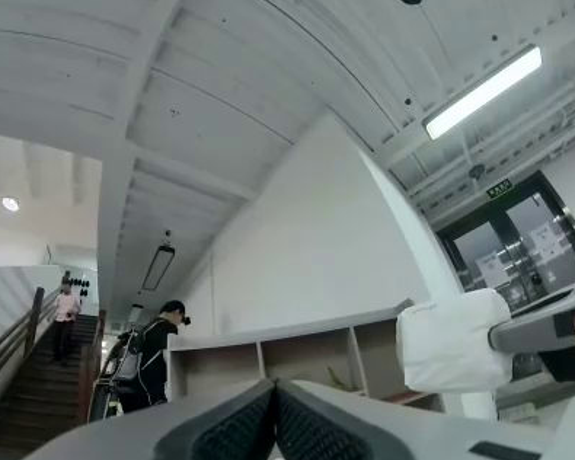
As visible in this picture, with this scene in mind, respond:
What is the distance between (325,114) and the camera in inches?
65.43

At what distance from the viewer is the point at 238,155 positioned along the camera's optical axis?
187.2 centimetres

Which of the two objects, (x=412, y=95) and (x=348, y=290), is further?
(x=412, y=95)

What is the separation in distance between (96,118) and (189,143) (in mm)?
741

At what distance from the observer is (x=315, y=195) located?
1467 mm

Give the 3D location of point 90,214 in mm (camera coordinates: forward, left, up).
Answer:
(4479, 4994, 617)

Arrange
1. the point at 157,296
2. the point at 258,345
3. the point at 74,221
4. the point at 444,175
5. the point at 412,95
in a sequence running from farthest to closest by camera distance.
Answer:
the point at 74,221 > the point at 157,296 > the point at 444,175 > the point at 412,95 > the point at 258,345

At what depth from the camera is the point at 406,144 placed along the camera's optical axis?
1810mm

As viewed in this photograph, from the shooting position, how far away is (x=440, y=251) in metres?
1.84

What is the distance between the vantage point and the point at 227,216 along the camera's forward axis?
2.44 m

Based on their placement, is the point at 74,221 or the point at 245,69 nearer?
the point at 245,69

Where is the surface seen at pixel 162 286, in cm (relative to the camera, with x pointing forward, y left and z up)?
(333.3, 215.9, -91.1)

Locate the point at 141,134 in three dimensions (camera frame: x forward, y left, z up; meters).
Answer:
(1.493, 1.107, 0.793)

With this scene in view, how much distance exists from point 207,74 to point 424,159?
219.5 centimetres

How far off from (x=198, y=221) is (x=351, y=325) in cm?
218.4

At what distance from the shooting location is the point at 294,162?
1770 millimetres

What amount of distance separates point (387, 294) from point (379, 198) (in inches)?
18.91

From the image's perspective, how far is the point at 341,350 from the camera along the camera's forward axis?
0.72 meters

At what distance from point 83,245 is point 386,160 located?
7830 millimetres

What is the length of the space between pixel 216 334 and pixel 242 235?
1.03 meters

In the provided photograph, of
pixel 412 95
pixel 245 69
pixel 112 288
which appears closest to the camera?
pixel 245 69

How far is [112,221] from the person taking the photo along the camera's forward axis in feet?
6.32
